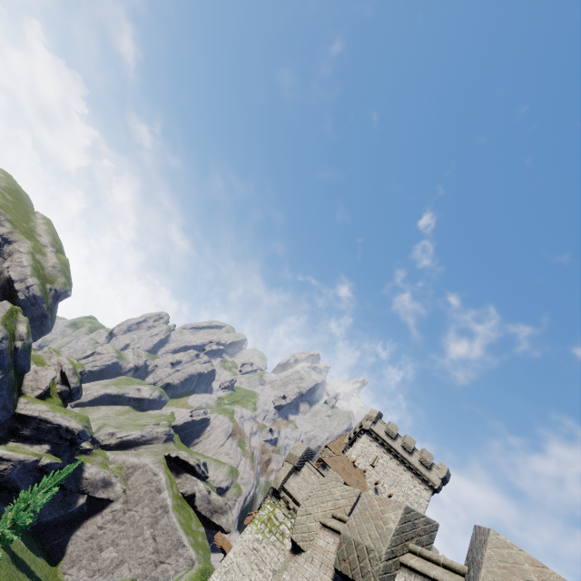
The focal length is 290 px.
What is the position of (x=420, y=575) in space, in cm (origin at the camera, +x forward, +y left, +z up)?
(585, -262, -573)

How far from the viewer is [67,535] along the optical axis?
1881 inches

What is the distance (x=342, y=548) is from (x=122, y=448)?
7440cm

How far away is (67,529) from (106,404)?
1382 inches

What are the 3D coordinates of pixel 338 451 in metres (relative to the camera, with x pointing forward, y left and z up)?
(48.91, -8.02, -27.13)

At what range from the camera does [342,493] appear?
9023mm

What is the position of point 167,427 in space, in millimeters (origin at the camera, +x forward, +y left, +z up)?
(73062, 30937, -34362)

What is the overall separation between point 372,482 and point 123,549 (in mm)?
41269

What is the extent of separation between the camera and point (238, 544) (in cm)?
2000

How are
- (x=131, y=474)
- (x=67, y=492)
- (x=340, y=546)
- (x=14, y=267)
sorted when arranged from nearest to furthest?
(x=340, y=546) → (x=67, y=492) → (x=131, y=474) → (x=14, y=267)

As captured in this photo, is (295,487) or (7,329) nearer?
(295,487)

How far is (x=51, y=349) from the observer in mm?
57375

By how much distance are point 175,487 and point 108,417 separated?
26400 millimetres

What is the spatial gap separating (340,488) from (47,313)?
79.3 meters

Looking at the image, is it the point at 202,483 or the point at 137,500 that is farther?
the point at 202,483

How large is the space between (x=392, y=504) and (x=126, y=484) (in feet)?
212

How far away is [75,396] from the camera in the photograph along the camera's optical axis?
55344 millimetres

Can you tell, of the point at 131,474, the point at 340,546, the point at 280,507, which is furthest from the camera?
the point at 131,474

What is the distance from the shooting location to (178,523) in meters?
48.1

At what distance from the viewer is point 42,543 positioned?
46.1 m

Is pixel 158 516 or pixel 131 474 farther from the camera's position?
pixel 131 474

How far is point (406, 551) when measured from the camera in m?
6.43

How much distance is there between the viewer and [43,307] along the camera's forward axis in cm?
6247
